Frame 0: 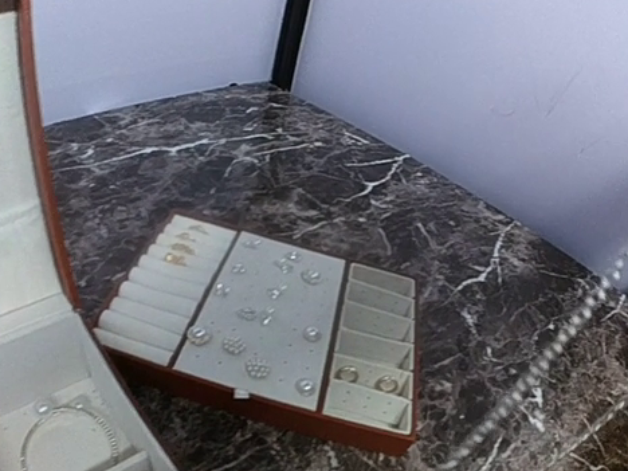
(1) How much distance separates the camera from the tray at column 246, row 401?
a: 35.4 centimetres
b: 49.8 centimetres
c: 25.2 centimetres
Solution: c
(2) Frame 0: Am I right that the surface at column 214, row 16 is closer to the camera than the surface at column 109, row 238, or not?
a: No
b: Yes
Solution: a
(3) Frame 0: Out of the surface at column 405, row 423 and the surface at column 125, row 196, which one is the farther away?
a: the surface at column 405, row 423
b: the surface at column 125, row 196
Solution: b
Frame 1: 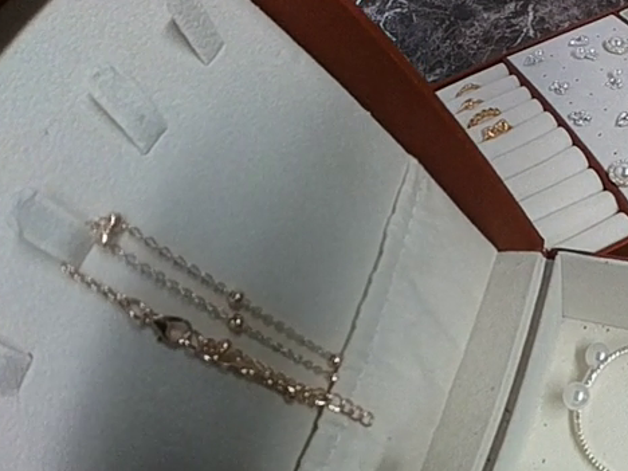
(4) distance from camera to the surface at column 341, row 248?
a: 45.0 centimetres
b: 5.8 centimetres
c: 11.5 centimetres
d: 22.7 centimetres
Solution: c
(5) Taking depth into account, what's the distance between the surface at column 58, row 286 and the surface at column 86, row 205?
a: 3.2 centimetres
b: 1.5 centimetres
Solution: b
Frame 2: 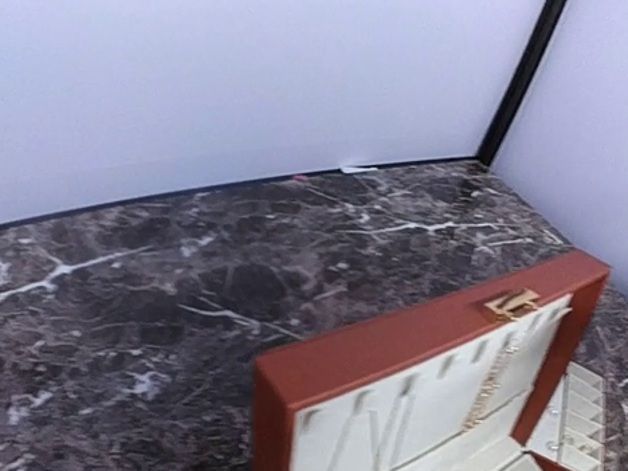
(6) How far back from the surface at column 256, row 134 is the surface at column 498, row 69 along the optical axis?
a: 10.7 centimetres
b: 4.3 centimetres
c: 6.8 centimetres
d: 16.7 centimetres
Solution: d
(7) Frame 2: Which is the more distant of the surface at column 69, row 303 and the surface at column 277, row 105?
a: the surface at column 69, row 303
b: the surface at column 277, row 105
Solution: b
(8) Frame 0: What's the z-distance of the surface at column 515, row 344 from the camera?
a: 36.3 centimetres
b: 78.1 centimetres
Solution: a
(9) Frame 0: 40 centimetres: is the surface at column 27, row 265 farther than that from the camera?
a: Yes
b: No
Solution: b
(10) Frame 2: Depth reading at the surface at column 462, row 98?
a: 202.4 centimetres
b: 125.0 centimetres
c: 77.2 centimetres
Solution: c
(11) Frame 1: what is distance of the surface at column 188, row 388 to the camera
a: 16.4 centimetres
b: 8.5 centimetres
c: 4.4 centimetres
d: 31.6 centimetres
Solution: b
